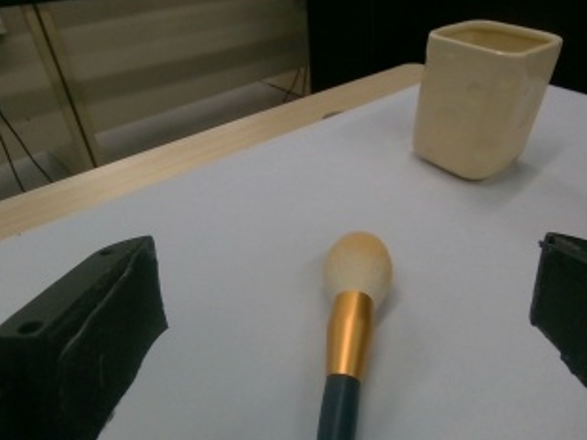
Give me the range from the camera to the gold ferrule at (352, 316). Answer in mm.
Its depth is about 207 mm.
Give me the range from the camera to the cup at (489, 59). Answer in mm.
Its depth is about 287 mm.
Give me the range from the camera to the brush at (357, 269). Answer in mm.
Its depth is about 224 mm.
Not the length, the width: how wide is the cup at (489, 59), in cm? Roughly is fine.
About 10 cm, judging by the image.
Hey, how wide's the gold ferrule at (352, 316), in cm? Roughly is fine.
2 cm or so.
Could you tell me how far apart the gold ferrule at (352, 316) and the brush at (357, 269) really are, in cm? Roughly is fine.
Somewhere around 3 cm.
